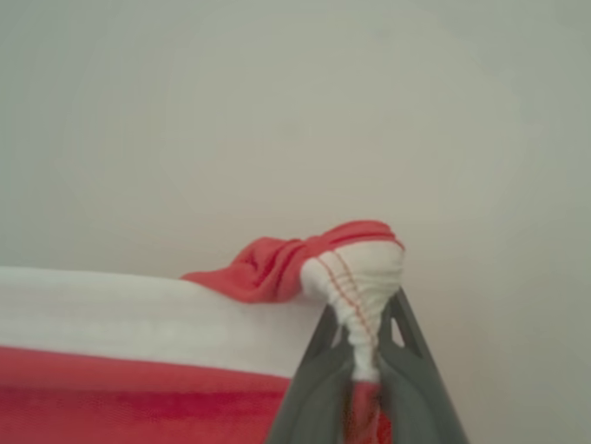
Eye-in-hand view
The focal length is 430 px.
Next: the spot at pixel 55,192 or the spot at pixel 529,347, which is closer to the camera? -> Should be the spot at pixel 529,347.
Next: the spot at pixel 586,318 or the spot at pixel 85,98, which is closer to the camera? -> Should be the spot at pixel 586,318.
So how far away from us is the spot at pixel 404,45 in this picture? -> Approximately 0.253 m.
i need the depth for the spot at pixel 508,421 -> Maybe 0.232 m.
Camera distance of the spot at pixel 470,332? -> Approximately 0.238 m.
